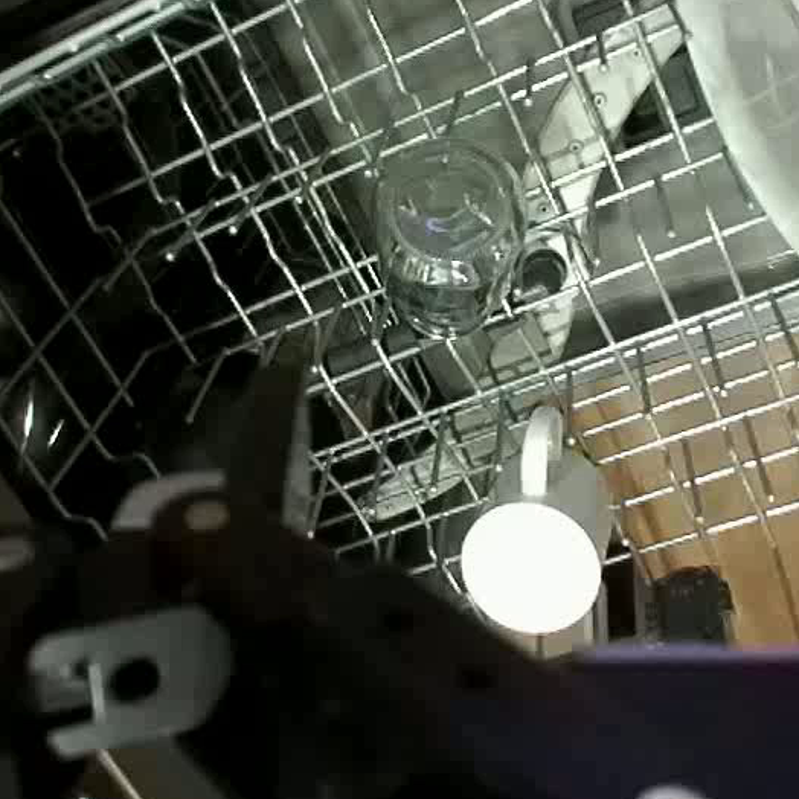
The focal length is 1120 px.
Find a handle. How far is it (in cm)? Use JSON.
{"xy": [546, 421], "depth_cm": 66.3}
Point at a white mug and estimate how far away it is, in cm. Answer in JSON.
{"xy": [532, 543], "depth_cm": 64.2}
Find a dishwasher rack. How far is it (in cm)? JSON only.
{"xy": [208, 139], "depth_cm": 67.2}
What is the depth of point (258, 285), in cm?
71.6
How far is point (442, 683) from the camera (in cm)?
8.5
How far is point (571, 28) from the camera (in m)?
0.64
